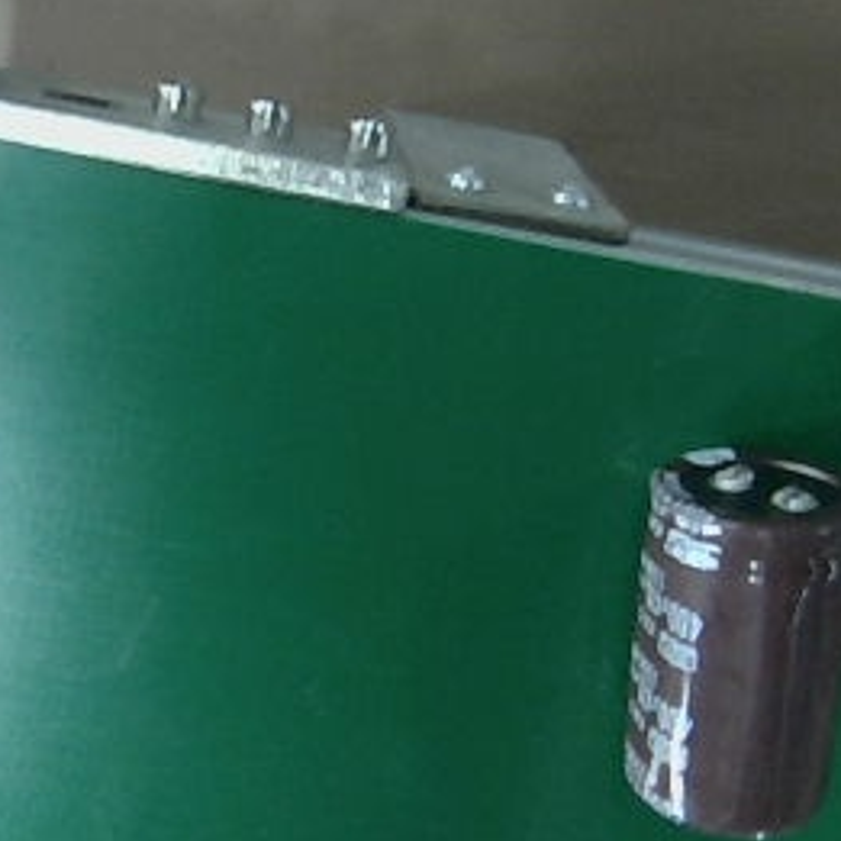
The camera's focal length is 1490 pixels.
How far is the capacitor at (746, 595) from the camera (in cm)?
22.6
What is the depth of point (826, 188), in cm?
28.1
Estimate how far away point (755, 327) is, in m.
0.22
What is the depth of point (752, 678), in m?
0.22
